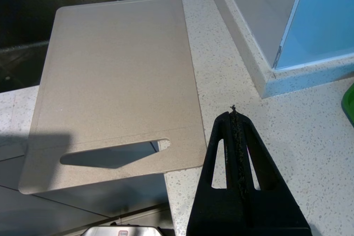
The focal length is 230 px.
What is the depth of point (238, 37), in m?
0.383
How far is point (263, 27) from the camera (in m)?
0.325
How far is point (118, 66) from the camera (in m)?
0.381
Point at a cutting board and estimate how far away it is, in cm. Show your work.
Pixel: (118, 81)
Edges: (36, 102), (194, 77)
Size in the image = sqrt((194 - 36)**2 + (102 - 77)**2) = 160 px
Physical size ~ 24.4 cm
Distance from the camera = focal length * physical size / size in the image = 230 * 24.4 / 160 = 35.1 cm
